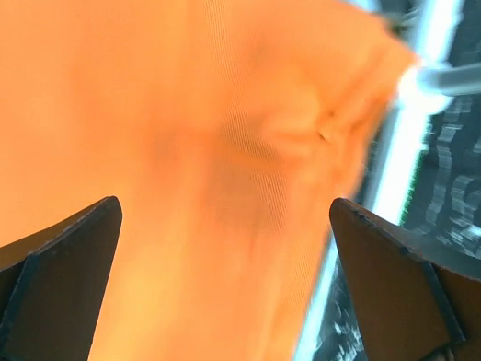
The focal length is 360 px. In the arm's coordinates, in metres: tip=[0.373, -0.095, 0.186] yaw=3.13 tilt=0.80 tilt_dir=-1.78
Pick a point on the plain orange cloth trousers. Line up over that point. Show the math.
Plain orange cloth trousers: pixel (161, 73)
Going straight down, the gripper lands at: (211, 187)
Error right in the image ~ -0.027 m
Error up in the image ~ 0.061 m
Image right, in the arm's axes = (cos(yaw), sin(yaw)) = (cos(3.13), sin(3.13)) = (-1.000, 0.012)
Image up, in the arm's axes = (-sin(yaw), cos(yaw)) = (-0.012, -1.000)
Move = error right * image right + error up * image up = -0.027 * (-1.000, 0.012) + 0.061 * (-0.012, -1.000) = (0.026, -0.061) m
Target = tip + move = (0.373, -0.095) + (0.026, -0.061) = (0.399, -0.156) m
Length of the move = sqrt(0.026**2 + (-0.061)**2) = 0.066 m
Lined up before moving (within 0.02 m)? 0.066 >= 0.02, so no
